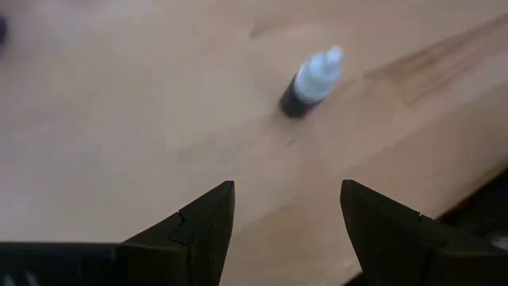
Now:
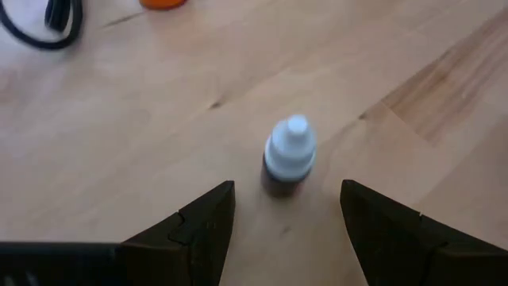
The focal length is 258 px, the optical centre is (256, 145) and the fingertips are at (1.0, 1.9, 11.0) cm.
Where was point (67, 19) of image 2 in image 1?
out of view
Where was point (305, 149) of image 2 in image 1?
[331, 77]
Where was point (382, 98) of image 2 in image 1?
[384, 64]
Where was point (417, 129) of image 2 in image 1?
[403, 94]
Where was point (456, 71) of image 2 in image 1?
[443, 60]
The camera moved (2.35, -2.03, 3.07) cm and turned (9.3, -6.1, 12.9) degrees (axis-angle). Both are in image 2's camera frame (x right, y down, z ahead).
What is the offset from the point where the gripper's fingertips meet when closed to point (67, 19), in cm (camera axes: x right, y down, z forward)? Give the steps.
Same point in image 1: out of view, so can't triangulate
Depth ≈ 15.0 cm
Right of the camera ≈ -11.2 cm
Down from the camera ≈ -7.4 cm
Offset = (right, down, depth) − fingertips = (-11.2, -7.4, 15.0) − (1.0, 1.9, 11.0) = (-12.2, -9.3, 4.0) cm
If I closed now, would that point be between the fingertips? no
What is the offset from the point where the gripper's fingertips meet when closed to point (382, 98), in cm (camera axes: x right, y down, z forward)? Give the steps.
Same point in image 1: (384, 64)
Lens distortion: small
With the camera's turn undone = (384, 64) rotated by (-9.3, 6.1, -12.9) degrees = (396, 75)
Disparity in y = 75 − 98 = -23 px
Pixels from centre = 75 − 145 = -70 px
Depth = (focal length × move down − pixels from centre × move ahead) ÷ disparity = (258 × (-2.03) − (-70) × 3.07) ÷ (-23) = (-523.74 − (-214.9)) ÷ (-23) = -308.84 ÷ (-23) = 13.4 cm
Right of the camera = (x − centre x) × depth ÷ focal length = (382 − 256) × 13.4 ÷ 258 = 6.5 cm
Down from the camera = (y − centre y) × depth ÷ focal length = (98 − 145) × 13.4 ÷ 258 = -2.4 cm
Offset = (right, down, depth) − fingertips = (6.5, -2.4, 13.4) − (1.0, 1.9, 11.0) = (5.5, -4.3, 2.4) cm
If I closed now, would that point be between the fingertips? no
